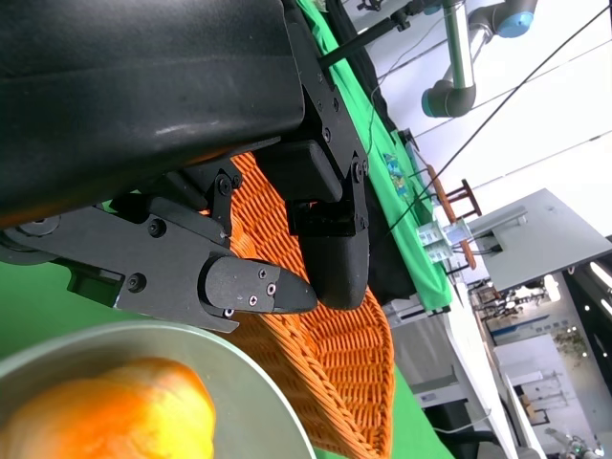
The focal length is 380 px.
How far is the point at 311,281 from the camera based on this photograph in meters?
0.14

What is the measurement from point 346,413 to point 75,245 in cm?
23.4

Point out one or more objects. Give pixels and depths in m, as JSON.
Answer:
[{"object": "bowl", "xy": [240, 374], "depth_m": 0.187}, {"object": "basket", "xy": [335, 355], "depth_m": 0.406}]

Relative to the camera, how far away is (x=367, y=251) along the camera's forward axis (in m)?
0.14

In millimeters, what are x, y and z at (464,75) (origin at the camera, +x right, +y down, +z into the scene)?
(528, -538, 1293)

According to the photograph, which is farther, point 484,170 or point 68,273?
point 484,170

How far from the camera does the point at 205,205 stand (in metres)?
0.12

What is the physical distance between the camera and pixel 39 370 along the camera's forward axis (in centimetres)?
11.3

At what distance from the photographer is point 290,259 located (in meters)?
0.40

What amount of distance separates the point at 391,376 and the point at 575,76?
1.91 meters

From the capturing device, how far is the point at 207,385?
18.8 cm

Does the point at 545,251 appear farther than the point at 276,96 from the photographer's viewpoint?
Yes

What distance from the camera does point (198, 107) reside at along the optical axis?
0.06 metres

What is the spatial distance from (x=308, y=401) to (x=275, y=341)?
5.6cm

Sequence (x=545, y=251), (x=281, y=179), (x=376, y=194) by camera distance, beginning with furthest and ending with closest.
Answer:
(x=545, y=251)
(x=376, y=194)
(x=281, y=179)

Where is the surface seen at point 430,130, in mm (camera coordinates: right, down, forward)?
(608, -510, 1919)

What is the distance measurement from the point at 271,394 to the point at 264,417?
18mm

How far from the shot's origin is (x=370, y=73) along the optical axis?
1170 millimetres
